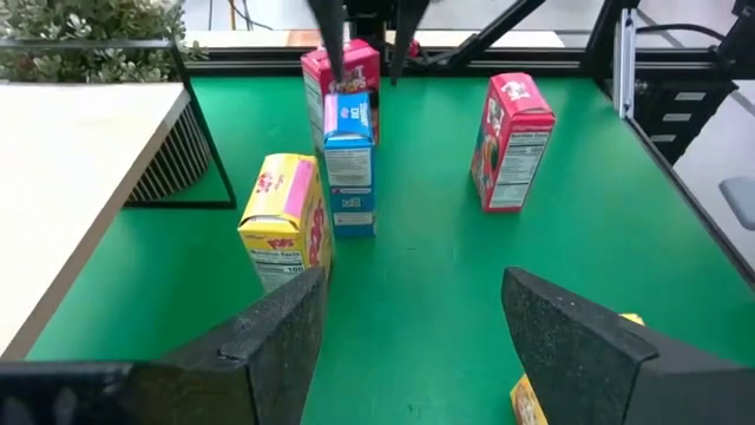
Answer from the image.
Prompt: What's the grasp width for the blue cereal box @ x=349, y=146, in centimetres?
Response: About 3.8 centimetres across.

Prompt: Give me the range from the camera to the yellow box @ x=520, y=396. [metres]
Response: Roughly 0.269 metres.

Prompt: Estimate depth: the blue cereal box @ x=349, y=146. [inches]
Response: The blue cereal box @ x=349, y=146 sits about 11.8 inches away.

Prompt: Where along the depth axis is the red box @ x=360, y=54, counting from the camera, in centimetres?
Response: Maybe 39.6 centimetres.

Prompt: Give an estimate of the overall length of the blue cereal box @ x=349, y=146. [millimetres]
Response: 134 millimetres end to end.

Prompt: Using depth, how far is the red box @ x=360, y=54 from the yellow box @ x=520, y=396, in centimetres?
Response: My estimate is 34.3 centimetres.

